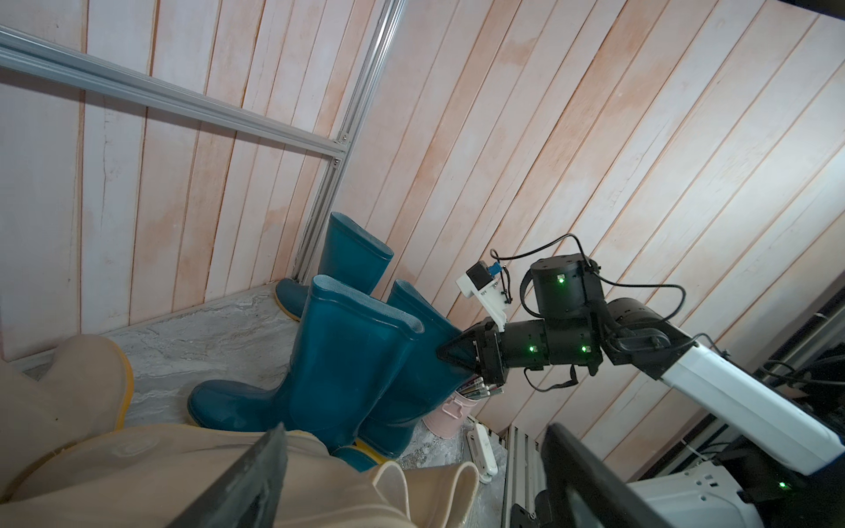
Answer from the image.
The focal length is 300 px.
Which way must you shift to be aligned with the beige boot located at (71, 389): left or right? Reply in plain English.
With the gripper as reference, the beige boot located at (71, 389) sits to the left.

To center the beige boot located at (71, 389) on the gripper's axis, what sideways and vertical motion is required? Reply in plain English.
The sideways and vertical offset from the gripper's axis to the beige boot located at (71, 389) is 36.6 cm left and 16.0 cm down.

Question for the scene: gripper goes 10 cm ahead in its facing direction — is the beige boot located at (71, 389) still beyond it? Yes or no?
yes

